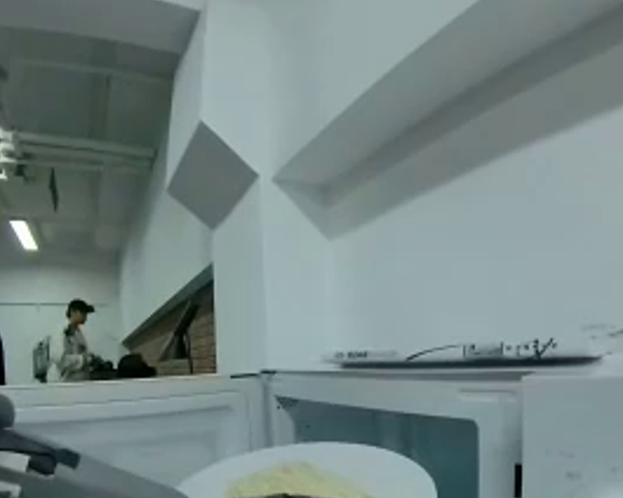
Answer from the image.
**Of pixel (433, 466) and pixel (118, 144), which one is farther from the camera?**
Pixel (118, 144).

**How much farther from the camera is pixel (139, 179) than pixel (88, 102)?**
2.9 feet.

**Calculate the distance from pixel (88, 102) to pixel (433, 466).**
11.6 feet.

**When you look at this picture and think about how far things are from the camera, which would you say is nearer, pixel (570, 62) or pixel (330, 95)?**
Pixel (570, 62).

**Looking at this photo, what's the depth of pixel (99, 92)?**
8.9 feet.

**distance from pixel (330, 95) to pixel (570, 62)?**
1.4 feet.

